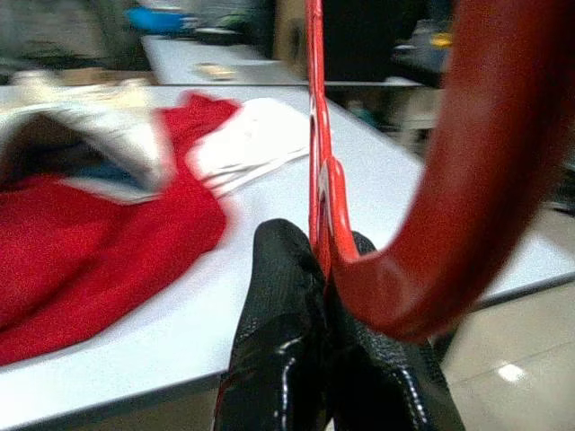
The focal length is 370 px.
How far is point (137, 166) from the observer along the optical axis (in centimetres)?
29.8

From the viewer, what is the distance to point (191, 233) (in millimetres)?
289

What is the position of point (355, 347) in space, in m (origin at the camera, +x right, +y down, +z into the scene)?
(0.012, 0.024, 0.065)

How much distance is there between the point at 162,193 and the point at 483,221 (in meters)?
0.28

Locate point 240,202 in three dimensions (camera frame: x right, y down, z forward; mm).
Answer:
(-50, -11, 385)

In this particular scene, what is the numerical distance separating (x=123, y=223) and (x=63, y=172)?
2.96 inches

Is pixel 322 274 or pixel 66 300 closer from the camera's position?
pixel 322 274

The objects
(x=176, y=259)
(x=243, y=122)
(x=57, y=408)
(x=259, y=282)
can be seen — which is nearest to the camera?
(x=259, y=282)

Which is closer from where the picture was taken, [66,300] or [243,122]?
[66,300]

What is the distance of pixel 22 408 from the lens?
0.614 feet

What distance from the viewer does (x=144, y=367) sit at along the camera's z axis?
21.3 centimetres

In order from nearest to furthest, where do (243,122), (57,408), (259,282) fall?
(259,282) → (57,408) → (243,122)

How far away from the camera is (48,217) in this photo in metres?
0.26

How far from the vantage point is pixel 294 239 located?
0.269 feet

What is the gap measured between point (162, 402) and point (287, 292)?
0.613 ft

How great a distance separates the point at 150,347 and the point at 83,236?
0.10 meters

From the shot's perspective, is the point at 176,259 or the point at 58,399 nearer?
the point at 58,399

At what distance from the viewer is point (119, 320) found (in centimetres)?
23.8

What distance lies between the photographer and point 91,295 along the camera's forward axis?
0.23 m

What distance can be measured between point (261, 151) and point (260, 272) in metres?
0.38

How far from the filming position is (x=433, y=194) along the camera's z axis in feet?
0.18

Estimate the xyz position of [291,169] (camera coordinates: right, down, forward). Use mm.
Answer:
(5, -56, 467)

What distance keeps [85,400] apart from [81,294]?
64mm
